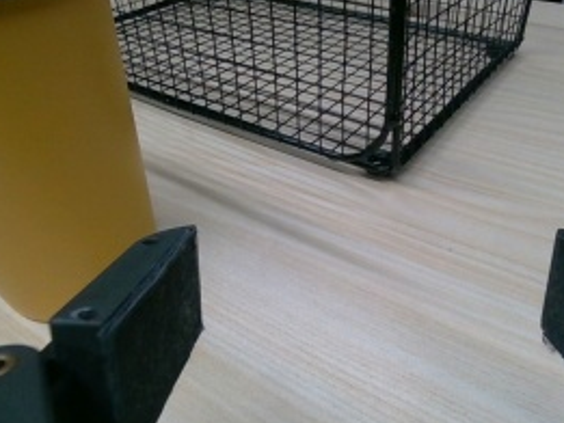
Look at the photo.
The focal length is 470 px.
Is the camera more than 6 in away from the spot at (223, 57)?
Yes.
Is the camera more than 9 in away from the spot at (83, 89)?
No.
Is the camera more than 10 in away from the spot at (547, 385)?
No.
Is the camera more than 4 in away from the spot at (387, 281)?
Yes.
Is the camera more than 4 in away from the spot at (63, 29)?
Yes.
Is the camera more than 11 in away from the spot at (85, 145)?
No.
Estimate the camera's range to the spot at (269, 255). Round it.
Around 8 in.
